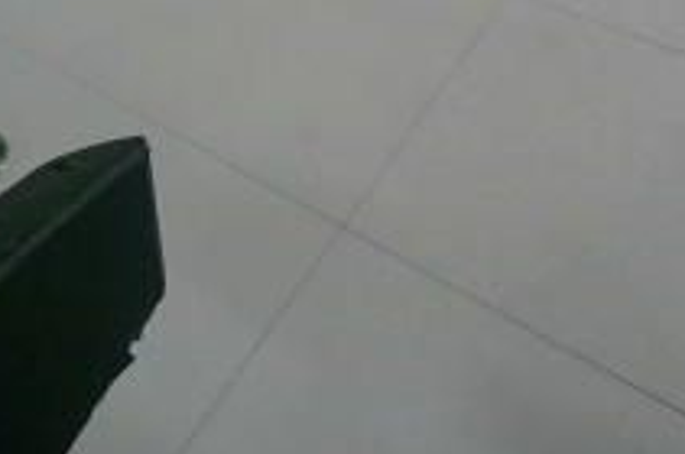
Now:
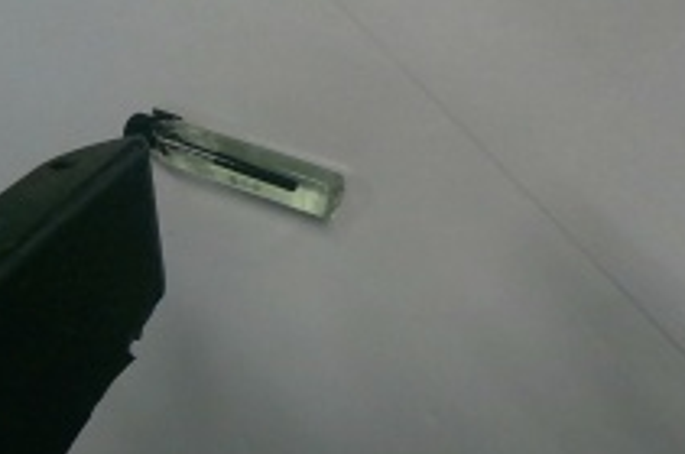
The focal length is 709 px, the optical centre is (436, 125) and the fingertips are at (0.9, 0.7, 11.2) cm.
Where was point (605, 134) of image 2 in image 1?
[192, 66]
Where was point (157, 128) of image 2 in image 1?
out of view
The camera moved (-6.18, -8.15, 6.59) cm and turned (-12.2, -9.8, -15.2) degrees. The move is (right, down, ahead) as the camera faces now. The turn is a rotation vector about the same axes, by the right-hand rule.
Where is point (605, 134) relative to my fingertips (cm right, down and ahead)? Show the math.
In image 1: (192, 66)
Lens distortion: small
Corrected for the turn = (192, 66) rotated by (12.2, 9.8, 15.2) degrees = (356, -132)
Disparity in y = -132 - 134 = -266 px
Pixels from centre = -132 - 125 = -257 px
Depth = (focal length * move down - pixels from centre * move ahead) / disparity = (709 * (-8.15) - (-257) * 6.59) / (-266) = (-5778.35 - (-1693.63)) / (-266) = -4084.72 / (-266) = 15.4 cm
Right of the camera = (x - centre x) * depth / focal length = (605 - 436) * 15.4 / 709 = 3.7 cm
Down from the camera = (y - centre y) * depth / focal length = (134 - 125) * 15.4 / 709 = 0.2 cm
Offset = (right, down, depth) - fingertips = (3.7, 0.2, 15.4) - (0.9, 0.7, 11.2) = (2.8, -0.5, 4.2) cm
Would the fingertips close on that exact spot? no
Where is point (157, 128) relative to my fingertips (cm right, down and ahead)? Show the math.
In image 1: out of view, so can't triangulate
Depth ≈ 15.9 cm
Right of the camera = (x - centre x) * depth / focal length = (157 - 436) * 15.9 / 709 = -6.3 cm
Down from the camera = (y - centre y) * depth / focal length = (128 - 125) * 15.9 / 709 = 0.1 cm
Offset = (right, down, depth) - fingertips = (-6.3, 0.1, 15.9) - (0.9, 0.7, 11.2) = (-7.2, -0.6, 4.7) cm
Would the fingertips close on that exact spot? no
